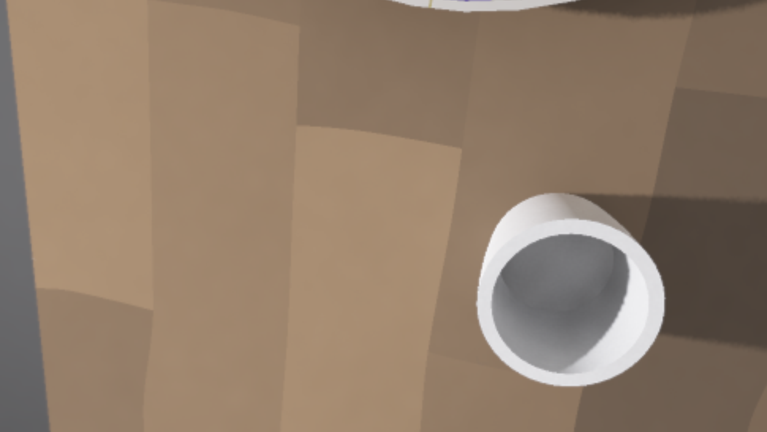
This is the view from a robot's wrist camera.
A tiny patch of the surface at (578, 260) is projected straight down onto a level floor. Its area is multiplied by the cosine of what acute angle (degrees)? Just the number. 0
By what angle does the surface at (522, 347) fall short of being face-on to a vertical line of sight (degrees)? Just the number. 89
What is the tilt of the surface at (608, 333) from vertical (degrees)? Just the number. 2
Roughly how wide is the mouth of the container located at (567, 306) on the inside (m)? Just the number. 0.030
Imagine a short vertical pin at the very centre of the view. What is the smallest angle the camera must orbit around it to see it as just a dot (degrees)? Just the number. 19
